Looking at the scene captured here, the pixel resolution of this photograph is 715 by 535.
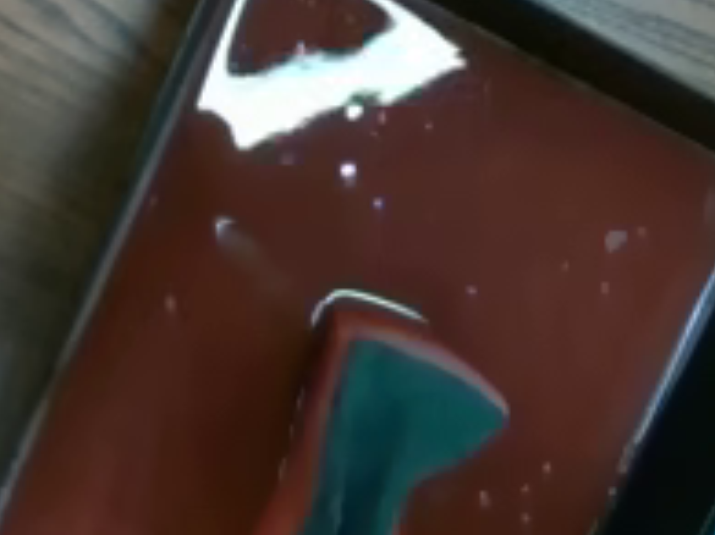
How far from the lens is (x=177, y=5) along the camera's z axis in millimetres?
312

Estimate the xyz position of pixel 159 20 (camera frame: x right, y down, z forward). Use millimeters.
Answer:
(-50, -63, 311)

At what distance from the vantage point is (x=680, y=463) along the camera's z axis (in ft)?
1.171

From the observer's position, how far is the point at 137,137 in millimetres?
316

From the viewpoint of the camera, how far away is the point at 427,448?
12.52 inches

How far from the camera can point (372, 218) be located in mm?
330

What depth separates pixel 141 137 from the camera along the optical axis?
31.5cm

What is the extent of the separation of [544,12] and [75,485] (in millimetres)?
183

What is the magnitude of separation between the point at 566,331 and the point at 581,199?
3.9 cm

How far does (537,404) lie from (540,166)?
2.80 inches

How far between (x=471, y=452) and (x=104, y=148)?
0.127 metres

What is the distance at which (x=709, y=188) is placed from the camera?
351mm

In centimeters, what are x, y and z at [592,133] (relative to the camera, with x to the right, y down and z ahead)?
(6.8, -3.8, 34.0)

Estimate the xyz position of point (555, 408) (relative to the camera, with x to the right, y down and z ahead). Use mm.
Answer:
(60, 42, 354)

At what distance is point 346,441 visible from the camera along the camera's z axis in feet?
1.024

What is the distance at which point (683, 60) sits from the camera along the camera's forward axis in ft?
1.135

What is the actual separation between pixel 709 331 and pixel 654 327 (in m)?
0.018

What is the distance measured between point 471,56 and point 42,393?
5.76 inches
